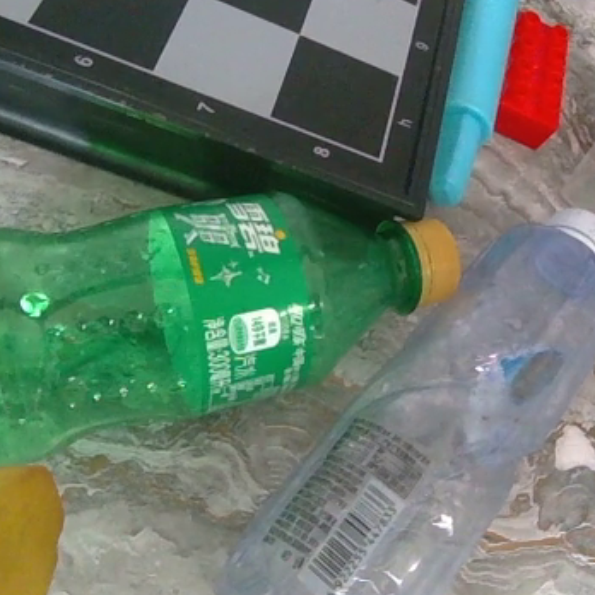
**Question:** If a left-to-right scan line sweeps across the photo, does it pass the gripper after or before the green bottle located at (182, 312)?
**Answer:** After.

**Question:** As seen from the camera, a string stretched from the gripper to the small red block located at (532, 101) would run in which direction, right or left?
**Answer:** Right.

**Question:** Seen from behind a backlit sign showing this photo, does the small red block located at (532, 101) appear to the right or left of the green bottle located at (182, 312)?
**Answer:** Left.

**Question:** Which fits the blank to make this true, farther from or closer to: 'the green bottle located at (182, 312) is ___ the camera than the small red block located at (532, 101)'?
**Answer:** Closer to.

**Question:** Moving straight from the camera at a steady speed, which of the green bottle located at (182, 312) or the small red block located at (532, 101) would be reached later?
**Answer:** The small red block.

